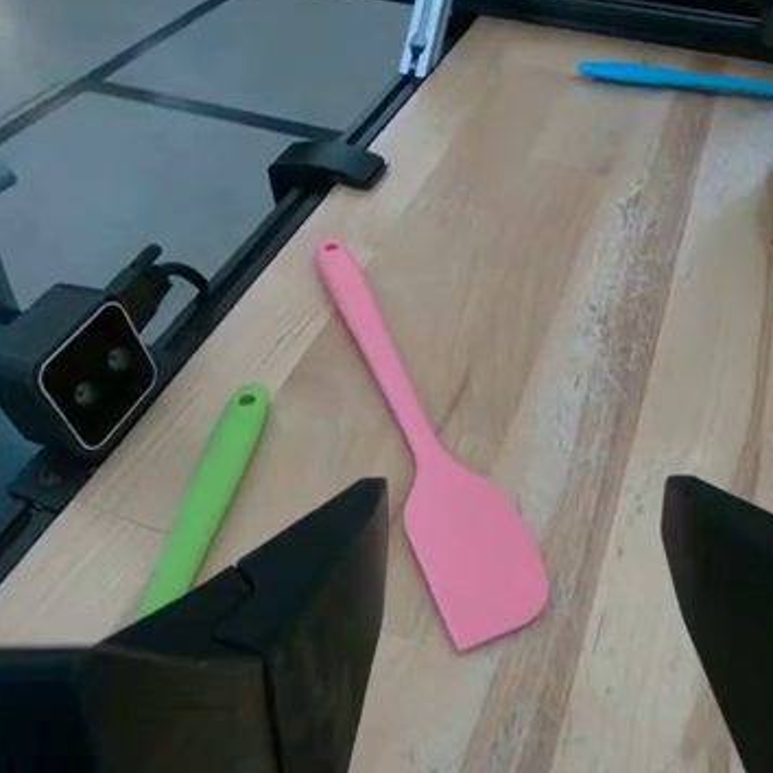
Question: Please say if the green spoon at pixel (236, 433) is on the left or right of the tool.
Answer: left

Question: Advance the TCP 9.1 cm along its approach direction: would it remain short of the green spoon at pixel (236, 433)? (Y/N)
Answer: Y

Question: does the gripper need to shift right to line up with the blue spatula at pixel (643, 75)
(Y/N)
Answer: Y

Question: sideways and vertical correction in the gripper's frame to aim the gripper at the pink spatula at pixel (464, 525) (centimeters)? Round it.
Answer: 1 cm left, 8 cm down

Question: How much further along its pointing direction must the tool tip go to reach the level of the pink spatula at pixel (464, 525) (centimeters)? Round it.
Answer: approx. 12 cm

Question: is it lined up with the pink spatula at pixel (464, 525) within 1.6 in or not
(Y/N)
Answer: N

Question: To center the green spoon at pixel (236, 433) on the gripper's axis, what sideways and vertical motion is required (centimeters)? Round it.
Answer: 9 cm left, 5 cm down

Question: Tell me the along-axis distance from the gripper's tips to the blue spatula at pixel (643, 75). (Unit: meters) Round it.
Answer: approx. 0.41 m

